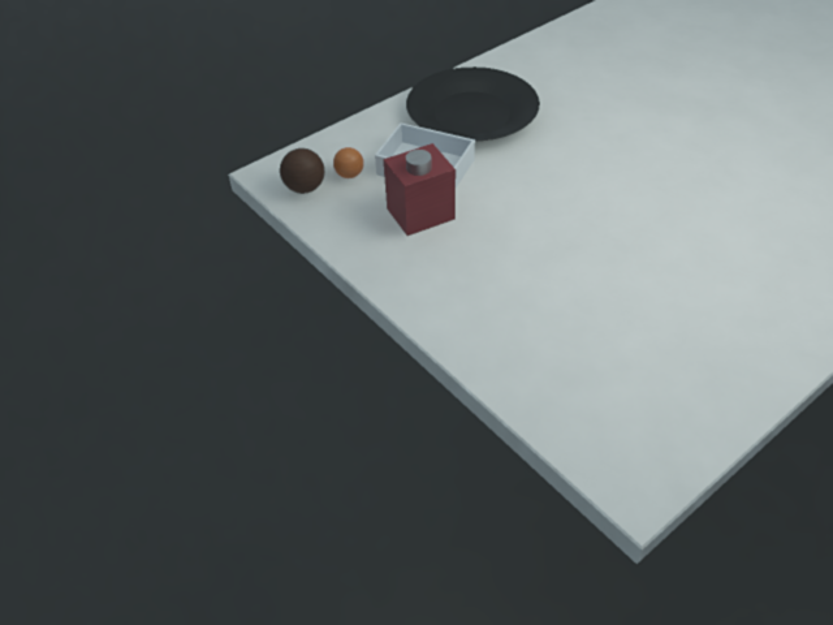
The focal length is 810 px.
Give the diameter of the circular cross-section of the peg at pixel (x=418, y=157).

roughly 2.9 centimetres

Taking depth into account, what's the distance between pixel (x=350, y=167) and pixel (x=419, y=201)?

roughly 13.1 centimetres

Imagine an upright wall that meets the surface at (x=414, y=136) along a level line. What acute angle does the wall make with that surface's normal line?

roughly 90 degrees

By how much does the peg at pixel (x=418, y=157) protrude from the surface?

roughly 1.5 centimetres

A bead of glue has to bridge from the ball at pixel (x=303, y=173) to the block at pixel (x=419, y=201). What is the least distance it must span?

roughly 8.6 centimetres

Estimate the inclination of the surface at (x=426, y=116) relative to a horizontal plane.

roughly 24 degrees

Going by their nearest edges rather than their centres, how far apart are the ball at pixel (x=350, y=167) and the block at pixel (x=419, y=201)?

roughly 6.5 centimetres

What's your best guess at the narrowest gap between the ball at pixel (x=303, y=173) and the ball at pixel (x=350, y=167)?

roughly 1.4 centimetres

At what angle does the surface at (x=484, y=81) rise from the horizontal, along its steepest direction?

roughly 24 degrees

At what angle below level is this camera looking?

roughly 47 degrees

